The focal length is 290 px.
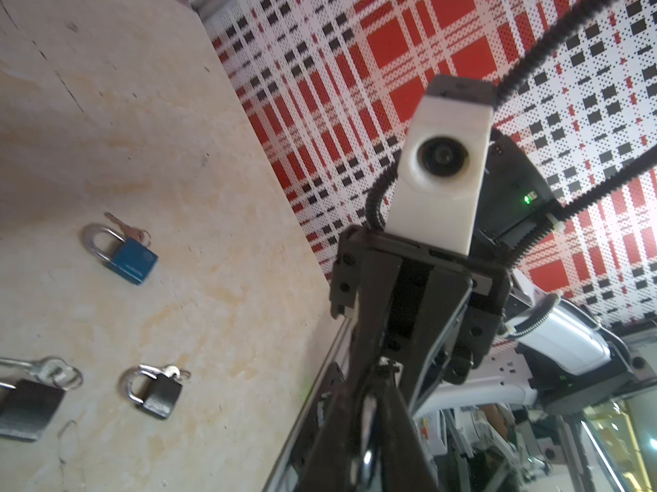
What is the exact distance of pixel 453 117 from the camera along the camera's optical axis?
0.107 m

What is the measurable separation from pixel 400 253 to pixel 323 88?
60.9cm

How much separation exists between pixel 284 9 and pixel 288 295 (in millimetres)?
571

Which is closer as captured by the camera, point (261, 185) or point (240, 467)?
point (240, 467)

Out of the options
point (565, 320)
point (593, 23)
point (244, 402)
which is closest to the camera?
point (565, 320)

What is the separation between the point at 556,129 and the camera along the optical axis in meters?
0.533

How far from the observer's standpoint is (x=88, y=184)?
1.094 ft

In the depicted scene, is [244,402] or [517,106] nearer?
[244,402]

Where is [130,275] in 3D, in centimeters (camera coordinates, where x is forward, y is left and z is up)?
(32.4, 19.7, -2.8)

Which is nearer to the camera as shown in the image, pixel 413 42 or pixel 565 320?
pixel 565 320

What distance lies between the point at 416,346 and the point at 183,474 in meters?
0.312

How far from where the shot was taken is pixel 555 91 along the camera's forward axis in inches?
20.31

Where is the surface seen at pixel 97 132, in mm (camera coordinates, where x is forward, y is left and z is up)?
(361, 255, 120)

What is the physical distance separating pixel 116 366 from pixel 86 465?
69 millimetres

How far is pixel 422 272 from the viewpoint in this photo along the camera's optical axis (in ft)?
0.481

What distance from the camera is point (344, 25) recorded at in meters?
0.606

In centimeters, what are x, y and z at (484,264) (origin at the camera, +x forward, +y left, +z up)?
(15.3, -8.8, -1.0)

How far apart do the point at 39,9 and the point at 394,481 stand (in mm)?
527

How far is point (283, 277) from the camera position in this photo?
22.10 inches

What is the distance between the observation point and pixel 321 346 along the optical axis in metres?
0.590

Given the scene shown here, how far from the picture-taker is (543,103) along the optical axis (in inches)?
20.79

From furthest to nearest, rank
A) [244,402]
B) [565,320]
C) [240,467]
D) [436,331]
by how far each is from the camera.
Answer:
[244,402]
[240,467]
[565,320]
[436,331]
